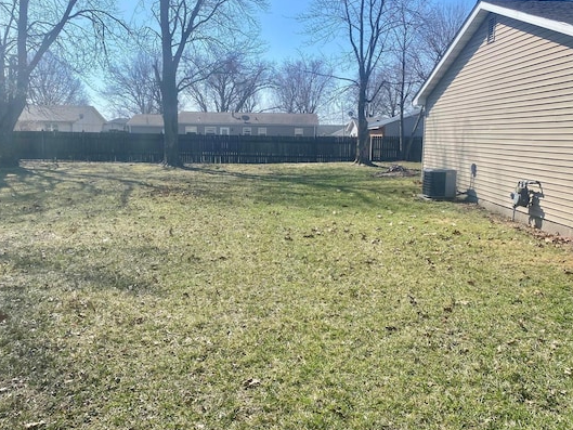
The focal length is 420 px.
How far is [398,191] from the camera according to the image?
1179cm

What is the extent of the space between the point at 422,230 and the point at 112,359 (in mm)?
5438

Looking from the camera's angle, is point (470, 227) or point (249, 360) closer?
point (249, 360)

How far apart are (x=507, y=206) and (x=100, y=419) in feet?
27.3

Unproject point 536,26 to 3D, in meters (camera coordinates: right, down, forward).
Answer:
(4.37, -3.30, 7.33)

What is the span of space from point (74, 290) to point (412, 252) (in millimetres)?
4100

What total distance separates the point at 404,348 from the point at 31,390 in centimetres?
249

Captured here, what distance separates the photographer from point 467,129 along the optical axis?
1030cm

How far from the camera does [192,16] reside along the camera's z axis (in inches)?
753

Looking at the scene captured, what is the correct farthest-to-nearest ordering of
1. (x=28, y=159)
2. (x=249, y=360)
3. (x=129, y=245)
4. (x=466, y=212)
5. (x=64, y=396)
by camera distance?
(x=28, y=159) > (x=466, y=212) > (x=129, y=245) > (x=249, y=360) > (x=64, y=396)

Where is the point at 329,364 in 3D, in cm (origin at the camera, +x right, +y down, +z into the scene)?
(29, 102, 289)

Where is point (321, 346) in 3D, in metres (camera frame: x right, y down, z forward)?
(0.25, 0.97, 3.14)

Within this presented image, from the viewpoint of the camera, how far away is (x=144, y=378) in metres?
2.68

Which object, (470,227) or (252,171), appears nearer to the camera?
(470,227)

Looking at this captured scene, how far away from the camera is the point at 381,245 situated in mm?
6009

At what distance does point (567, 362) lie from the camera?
2942 mm

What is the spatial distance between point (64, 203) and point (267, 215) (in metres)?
4.58

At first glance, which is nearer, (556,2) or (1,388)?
(1,388)

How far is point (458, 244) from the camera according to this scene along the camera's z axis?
242 inches

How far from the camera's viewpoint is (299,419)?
2.34m

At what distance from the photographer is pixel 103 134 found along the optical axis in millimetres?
22309

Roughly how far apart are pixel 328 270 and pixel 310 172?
1267cm

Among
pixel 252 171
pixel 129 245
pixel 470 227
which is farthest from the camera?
pixel 252 171
